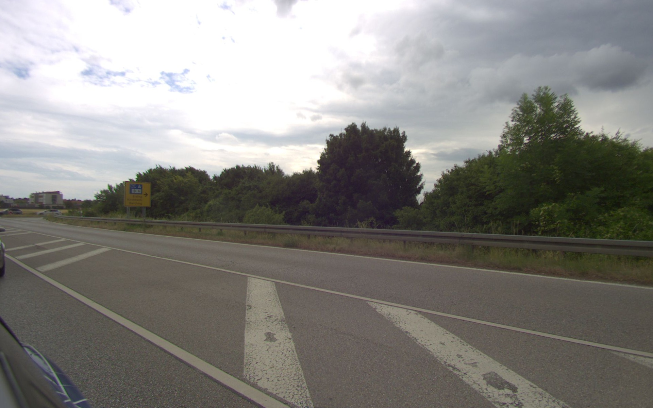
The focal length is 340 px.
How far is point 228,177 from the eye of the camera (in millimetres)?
40047

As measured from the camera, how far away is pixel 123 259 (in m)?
10.0

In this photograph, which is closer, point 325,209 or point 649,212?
point 649,212

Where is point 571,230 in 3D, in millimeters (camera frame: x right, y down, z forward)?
(7147, 760, 9699)

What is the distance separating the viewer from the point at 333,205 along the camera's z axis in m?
24.6

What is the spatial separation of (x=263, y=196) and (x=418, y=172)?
13910mm

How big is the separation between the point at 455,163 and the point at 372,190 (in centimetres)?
962

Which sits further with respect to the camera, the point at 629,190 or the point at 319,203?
the point at 319,203

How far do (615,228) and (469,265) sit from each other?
430 cm

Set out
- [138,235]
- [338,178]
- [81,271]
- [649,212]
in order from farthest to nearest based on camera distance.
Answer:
[338,178] > [138,235] > [649,212] > [81,271]

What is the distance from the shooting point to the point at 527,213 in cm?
1223

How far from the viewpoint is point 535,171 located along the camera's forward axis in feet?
35.5

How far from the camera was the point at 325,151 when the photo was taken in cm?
2573

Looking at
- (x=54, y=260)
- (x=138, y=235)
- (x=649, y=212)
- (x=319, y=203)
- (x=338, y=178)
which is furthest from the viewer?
(x=319, y=203)

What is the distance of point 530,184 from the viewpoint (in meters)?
11.0

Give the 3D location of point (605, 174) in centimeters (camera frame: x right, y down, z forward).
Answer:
(867, -83, 1034)

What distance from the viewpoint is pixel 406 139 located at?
24.7 meters

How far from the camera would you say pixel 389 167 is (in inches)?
941

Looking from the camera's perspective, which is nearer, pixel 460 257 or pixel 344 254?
pixel 460 257

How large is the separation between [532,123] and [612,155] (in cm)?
233

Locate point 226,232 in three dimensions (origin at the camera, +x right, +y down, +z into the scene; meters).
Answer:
(-4.58, 1.40, 16.33)

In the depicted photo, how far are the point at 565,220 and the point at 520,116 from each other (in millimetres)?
3776

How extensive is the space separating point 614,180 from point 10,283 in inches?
623
